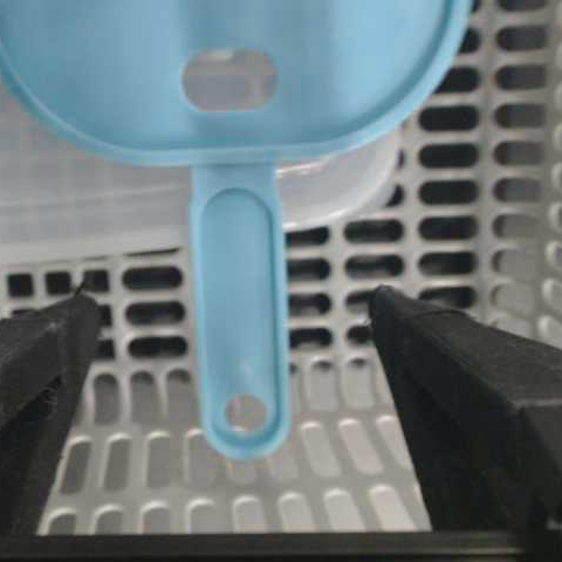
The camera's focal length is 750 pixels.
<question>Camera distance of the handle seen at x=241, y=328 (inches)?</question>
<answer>8.1 in</answer>
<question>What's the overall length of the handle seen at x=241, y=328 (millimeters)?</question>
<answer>81 mm</answer>
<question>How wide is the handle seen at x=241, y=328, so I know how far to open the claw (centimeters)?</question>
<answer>2.5 cm</answer>
